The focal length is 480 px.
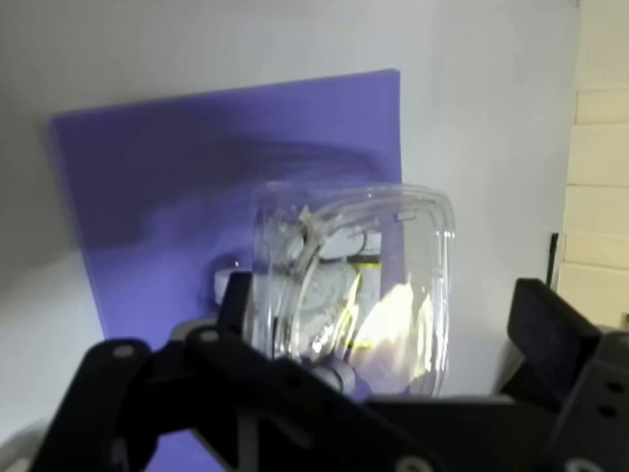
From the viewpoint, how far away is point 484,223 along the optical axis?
22.60 inches

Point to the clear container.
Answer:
(428, 263)

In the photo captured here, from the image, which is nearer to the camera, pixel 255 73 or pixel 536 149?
pixel 255 73

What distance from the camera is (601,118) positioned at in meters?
3.724

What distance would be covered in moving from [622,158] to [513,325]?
167.71 inches

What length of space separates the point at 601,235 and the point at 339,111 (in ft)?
14.438

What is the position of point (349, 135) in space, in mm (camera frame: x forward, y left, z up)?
(320, -23, 67)

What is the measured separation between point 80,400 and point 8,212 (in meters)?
0.099

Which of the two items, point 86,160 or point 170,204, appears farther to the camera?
point 170,204

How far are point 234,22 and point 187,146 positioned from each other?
66 millimetres

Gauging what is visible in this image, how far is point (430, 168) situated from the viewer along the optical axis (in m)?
0.434

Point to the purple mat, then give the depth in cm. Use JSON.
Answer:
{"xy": [154, 276], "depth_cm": 21.0}

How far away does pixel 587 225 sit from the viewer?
160.37 inches

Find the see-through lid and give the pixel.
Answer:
[398,320]

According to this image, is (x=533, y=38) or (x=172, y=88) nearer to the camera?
(x=172, y=88)

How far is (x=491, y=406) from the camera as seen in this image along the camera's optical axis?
97 mm

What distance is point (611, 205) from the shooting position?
3.936 m

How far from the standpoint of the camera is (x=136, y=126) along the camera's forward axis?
7.61 inches

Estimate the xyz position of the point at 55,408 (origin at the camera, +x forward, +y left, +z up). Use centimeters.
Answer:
(18.0, 9.9, -6.6)

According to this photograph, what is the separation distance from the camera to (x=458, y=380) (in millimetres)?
569
